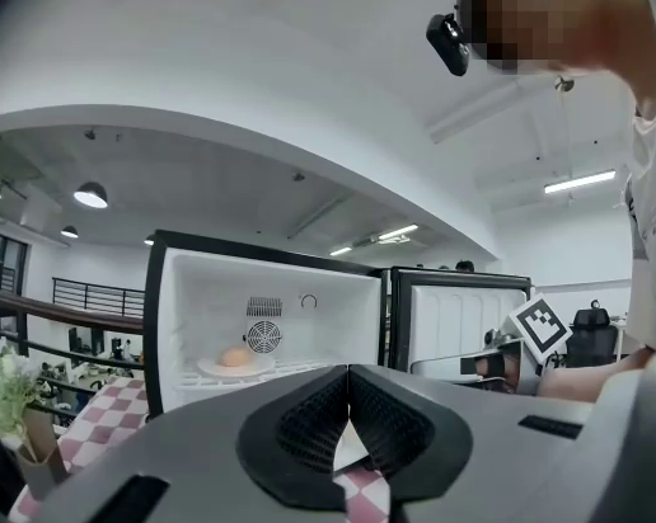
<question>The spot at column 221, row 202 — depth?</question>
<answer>3.40 metres.</answer>
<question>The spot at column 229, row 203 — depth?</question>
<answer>3.47 metres.</answer>
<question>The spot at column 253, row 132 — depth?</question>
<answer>1.07 metres.</answer>
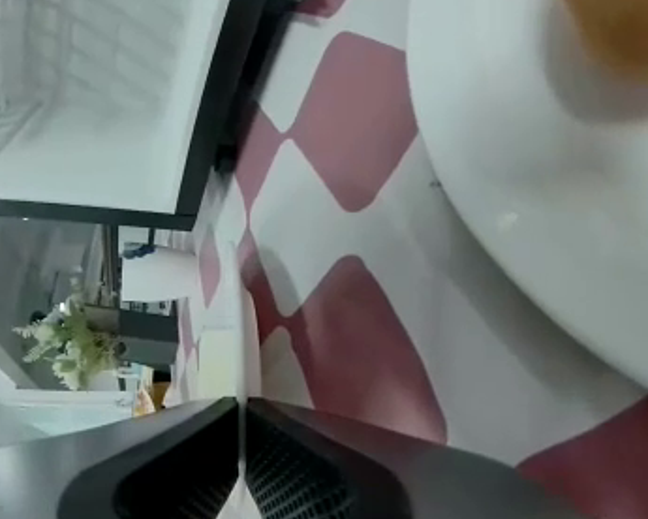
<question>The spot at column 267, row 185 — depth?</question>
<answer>0.19 metres.</answer>
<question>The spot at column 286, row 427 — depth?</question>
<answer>0.08 metres.</answer>
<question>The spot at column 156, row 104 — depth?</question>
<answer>0.31 metres.</answer>
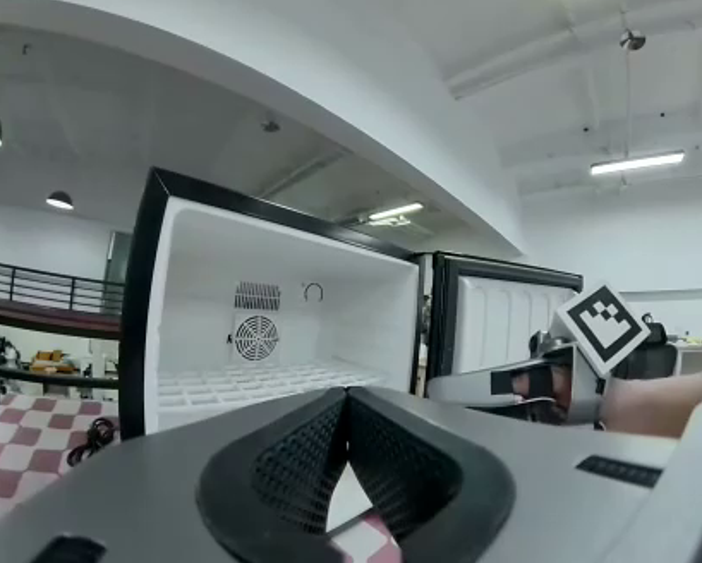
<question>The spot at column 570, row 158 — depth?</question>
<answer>2.79 metres.</answer>
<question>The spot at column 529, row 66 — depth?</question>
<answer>1.67 metres.</answer>
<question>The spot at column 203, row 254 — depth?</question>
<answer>0.35 metres.</answer>
